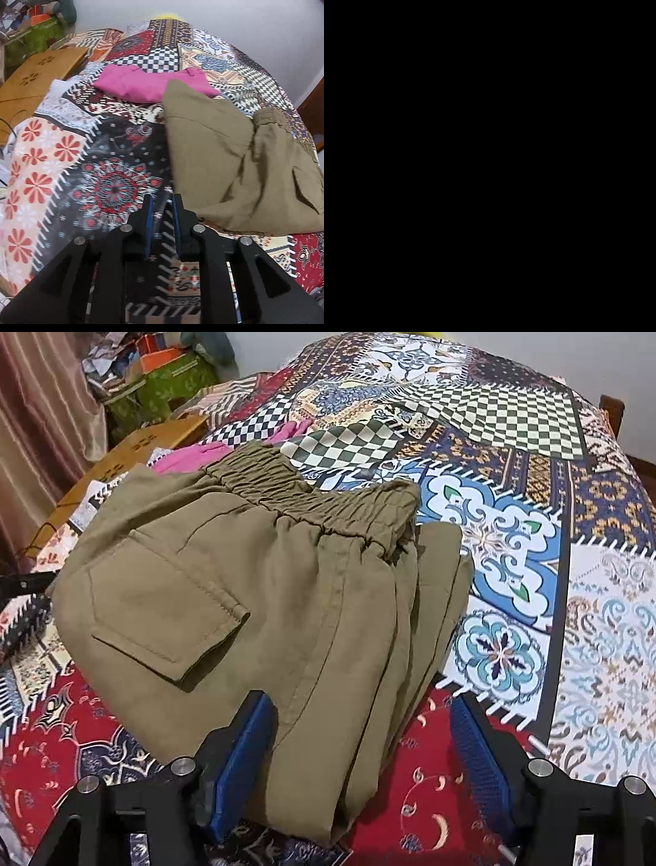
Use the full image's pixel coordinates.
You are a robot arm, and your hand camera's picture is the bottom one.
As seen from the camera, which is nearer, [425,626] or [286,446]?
[425,626]

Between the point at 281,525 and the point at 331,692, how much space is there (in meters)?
0.10

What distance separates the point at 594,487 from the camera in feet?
0.84

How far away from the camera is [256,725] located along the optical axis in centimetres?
9.7

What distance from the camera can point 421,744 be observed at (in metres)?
0.13

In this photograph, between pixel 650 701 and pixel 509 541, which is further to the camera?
pixel 509 541

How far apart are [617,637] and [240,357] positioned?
1.90m

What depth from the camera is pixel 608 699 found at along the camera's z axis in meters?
0.14

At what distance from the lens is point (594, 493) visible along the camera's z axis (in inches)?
9.97

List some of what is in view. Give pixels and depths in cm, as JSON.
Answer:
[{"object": "olive pants", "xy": [280, 608], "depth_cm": 14.3}, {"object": "pink strip", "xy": [192, 460], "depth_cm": 47.6}, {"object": "patchwork bedspread", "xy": [622, 658], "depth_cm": 15.6}, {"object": "green box", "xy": [169, 384], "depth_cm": 125.1}]

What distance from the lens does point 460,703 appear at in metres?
0.10

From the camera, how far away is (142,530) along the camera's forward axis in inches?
7.11

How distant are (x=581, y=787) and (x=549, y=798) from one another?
0.01 metres

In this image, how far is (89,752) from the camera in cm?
11.3

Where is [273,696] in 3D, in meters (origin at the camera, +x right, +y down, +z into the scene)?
(-0.020, 0.035, 0.122)

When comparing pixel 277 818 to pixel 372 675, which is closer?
pixel 277 818

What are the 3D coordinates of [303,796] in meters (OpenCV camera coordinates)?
(-0.009, 0.061, 0.095)

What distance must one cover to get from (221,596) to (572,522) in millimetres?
287
